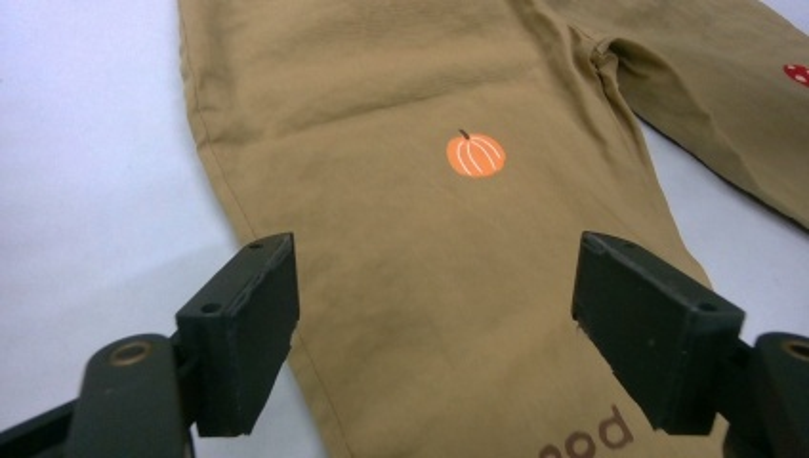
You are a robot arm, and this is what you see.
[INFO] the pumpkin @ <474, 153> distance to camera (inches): 7.3
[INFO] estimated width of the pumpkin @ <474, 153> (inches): 1.0
